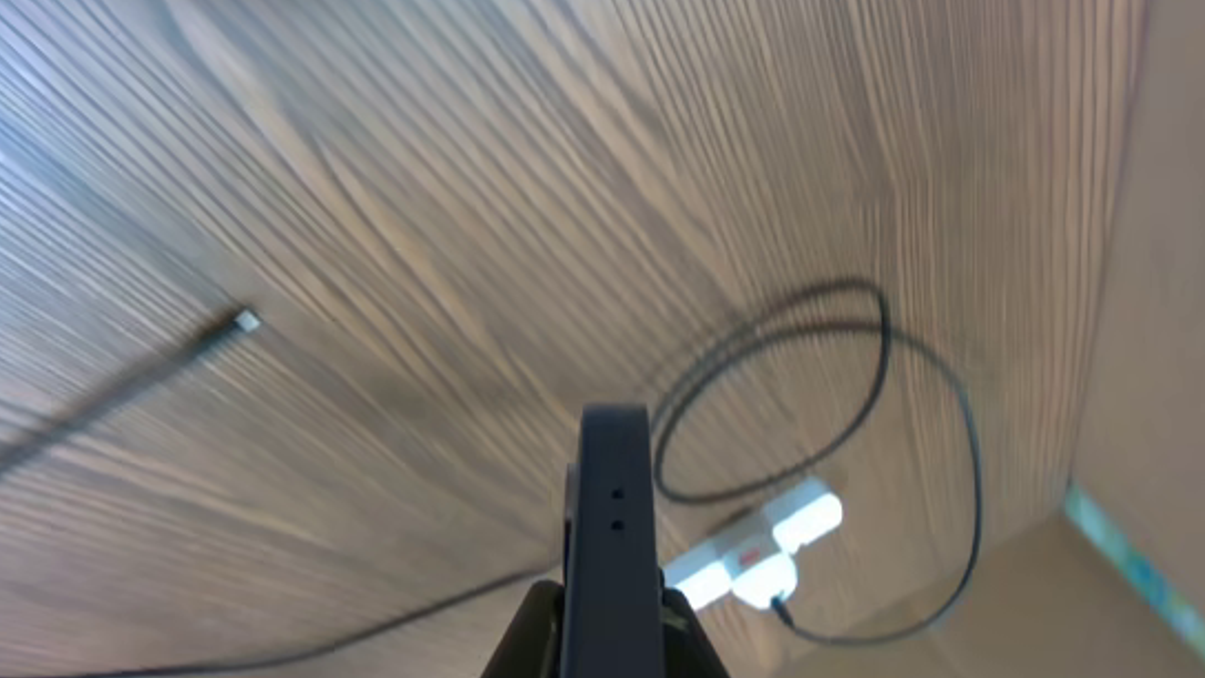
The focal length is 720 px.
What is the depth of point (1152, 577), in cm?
75.4
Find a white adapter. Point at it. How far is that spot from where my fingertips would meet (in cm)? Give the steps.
Where the fingertips would meet: pixel (613, 622), depth ≈ 9.5 cm
White adapter: pixel (738, 563), depth ≈ 55.7 cm
Ahead = object depth − fingertip depth = 55.7 − 9.5 = 46.2 cm
Right of the fingertips ≈ 9.3 cm
Down from the fingertips ≈ 11.8 cm
Straight-line distance = √(ahead² + right² + down²) = √(46.2² + 9.3² + 11.8²) = 48.6 cm
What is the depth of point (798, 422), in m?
0.524
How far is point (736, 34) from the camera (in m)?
0.301
